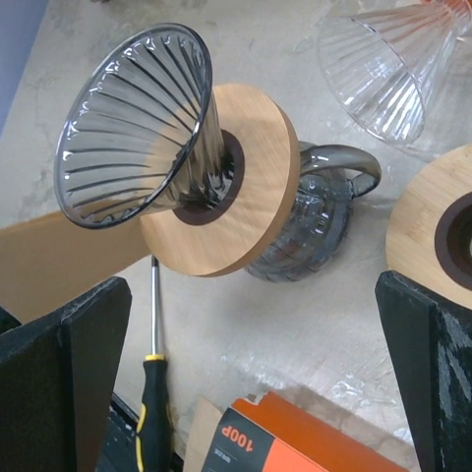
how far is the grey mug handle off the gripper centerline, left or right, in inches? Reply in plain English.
Close to 1.9 in to the right.
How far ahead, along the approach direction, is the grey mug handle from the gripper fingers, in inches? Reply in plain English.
Looks like 4.7 in.
